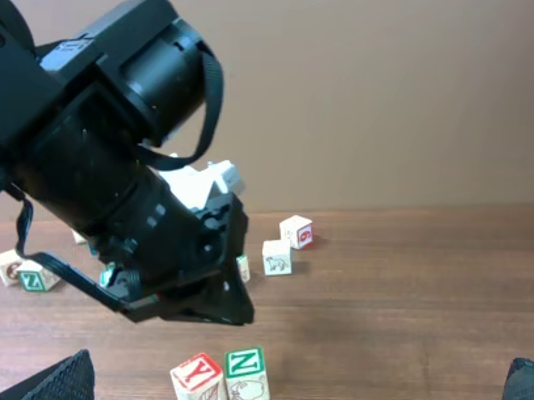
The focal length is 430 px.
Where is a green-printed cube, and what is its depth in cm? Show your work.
Pixel: (246, 373)
Edge pixels: (227, 380), (265, 374)
Apparent size = sqrt((265 - 227)^2 + (380 - 374)^2) = 38 px
Actual size ≈ 2.8 cm
Distance = focal length * actual size / apparent size = 430 * 2.8 / 38 = 31.7 cm
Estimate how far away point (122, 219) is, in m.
0.238
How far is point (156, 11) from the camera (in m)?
0.233
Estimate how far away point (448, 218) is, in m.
0.587
